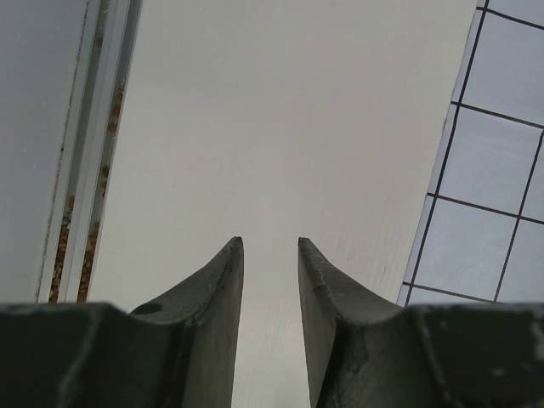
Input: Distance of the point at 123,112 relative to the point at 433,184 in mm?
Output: 276
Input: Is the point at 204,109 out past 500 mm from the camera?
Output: no
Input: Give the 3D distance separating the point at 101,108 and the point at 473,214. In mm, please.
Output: 349
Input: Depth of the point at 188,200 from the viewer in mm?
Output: 281
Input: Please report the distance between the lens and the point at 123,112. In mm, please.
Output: 279
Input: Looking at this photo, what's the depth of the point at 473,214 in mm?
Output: 296
